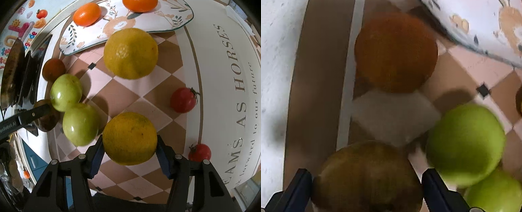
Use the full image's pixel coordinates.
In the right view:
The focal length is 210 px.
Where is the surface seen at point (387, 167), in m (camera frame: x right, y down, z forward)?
(-0.002, 0.030, 0.099)

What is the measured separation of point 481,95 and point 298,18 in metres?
0.17

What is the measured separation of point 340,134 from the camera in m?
0.15

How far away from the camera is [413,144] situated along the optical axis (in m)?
0.16

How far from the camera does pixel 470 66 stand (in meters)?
0.18

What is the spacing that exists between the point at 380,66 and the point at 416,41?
0.085 feet

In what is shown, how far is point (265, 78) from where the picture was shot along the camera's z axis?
142mm

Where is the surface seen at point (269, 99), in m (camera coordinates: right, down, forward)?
(-0.095, -0.006, 0.142)

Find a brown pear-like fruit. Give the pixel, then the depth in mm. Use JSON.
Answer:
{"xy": [367, 193], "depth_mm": 92}

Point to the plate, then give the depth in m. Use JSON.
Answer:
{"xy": [492, 22], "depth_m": 0.181}

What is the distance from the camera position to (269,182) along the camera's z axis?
13.6 cm

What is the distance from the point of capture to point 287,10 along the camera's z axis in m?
0.15

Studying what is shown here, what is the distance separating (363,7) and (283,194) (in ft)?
0.50

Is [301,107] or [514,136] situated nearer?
[301,107]

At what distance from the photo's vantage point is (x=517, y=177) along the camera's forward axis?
184mm

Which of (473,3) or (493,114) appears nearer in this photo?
(493,114)

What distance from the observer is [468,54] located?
17.9cm

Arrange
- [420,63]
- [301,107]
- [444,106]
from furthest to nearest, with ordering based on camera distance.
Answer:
[444,106] → [301,107] → [420,63]

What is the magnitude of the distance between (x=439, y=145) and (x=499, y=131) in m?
0.04
